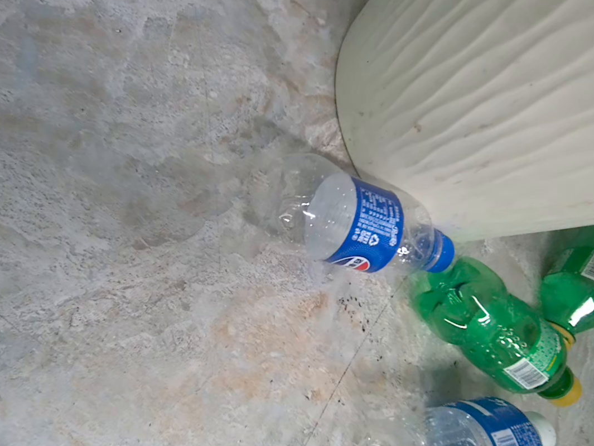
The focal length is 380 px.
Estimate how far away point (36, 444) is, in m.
0.20
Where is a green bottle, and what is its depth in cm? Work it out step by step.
Position in the image: (467, 305)
Endpoints: (472, 362), (526, 304)
Apparent size = √((526 − 472)² + (362 − 304)²) = 79 px
Physical size ≈ 5.7 cm
Distance from the camera = focal length × physical size / apparent size = 380 × 5.7 / 79 = 27.4 cm
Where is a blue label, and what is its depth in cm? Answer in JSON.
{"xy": [366, 252], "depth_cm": 24.2}
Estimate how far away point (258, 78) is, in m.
0.28
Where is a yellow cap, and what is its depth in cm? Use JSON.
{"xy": [567, 400], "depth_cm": 31.3}
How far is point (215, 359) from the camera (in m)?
0.24
